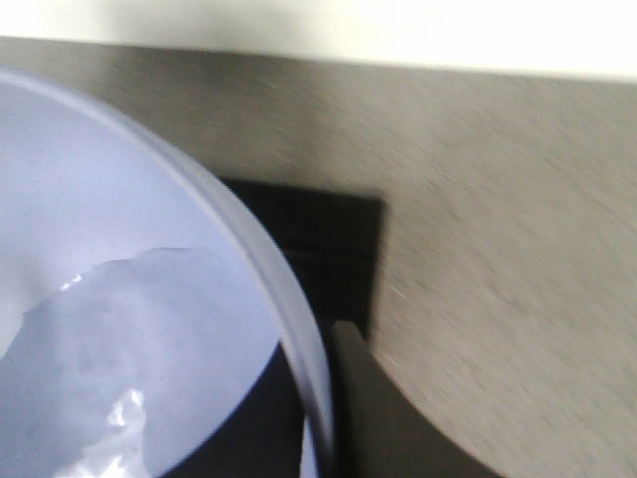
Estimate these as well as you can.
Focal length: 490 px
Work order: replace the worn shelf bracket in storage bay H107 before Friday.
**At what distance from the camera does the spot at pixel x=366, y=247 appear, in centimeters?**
33

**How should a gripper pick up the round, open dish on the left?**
Pinch it gently by the rim and keep it level as you lift.

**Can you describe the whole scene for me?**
A large, pale, rounded bowl fills the left side of the view, close to the camera. Behind it are dark objects on a speckled brownish surface, with a bright white strip along the top. The picture is rather blurry.

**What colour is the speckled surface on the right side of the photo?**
Greyish brown

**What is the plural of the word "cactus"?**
Cacti or cactuses

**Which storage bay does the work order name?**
H107

